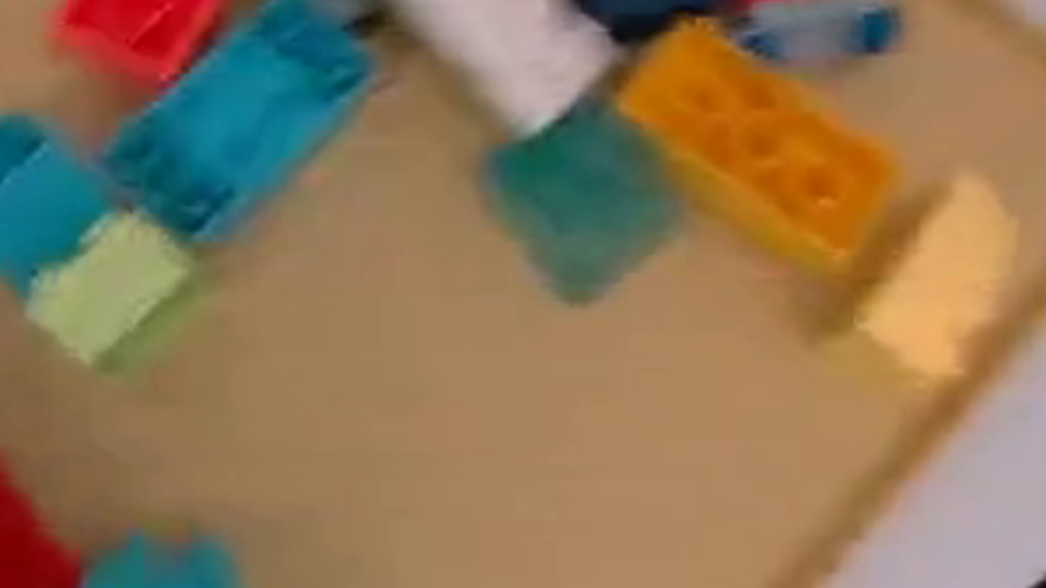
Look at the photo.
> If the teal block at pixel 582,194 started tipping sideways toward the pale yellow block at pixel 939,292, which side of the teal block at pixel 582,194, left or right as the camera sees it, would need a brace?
right
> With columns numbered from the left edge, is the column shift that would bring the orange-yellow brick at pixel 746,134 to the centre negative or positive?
negative
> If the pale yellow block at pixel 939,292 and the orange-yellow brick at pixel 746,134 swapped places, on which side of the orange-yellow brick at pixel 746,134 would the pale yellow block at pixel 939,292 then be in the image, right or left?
left
